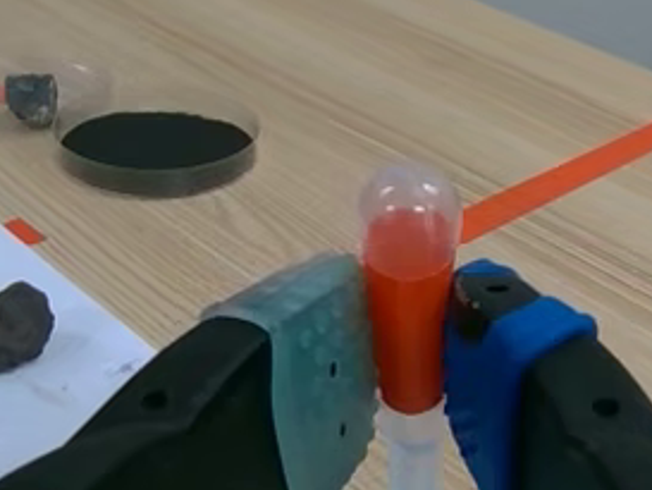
How far away does point <576, 285> sit from the point where this was shot? Give it in m.
0.372
Give me the depth of point <273, 436>. Give it in m.
0.101
I'd like to know which is nearer the camera: point <80, 135> or point <25, 328>.
point <25, 328>
